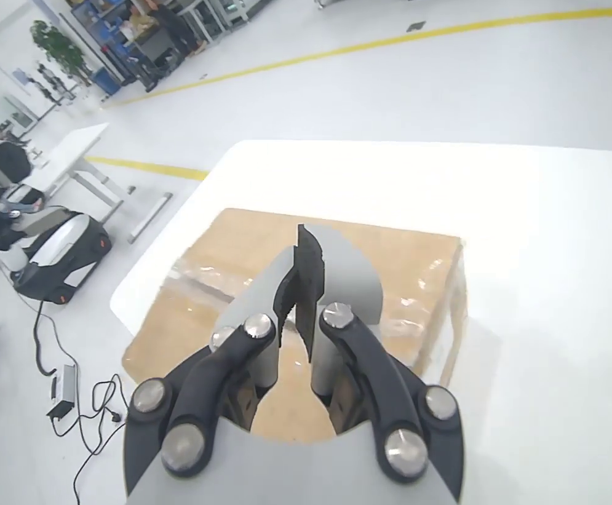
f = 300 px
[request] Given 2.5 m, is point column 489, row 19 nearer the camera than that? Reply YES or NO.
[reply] YES
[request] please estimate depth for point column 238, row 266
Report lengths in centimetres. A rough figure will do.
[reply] 34
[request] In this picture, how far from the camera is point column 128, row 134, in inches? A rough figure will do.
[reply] 138
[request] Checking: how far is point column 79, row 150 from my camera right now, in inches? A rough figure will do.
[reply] 68
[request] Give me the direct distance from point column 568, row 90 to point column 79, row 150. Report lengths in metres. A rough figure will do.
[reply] 2.59
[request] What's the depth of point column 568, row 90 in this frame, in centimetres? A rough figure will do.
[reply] 119
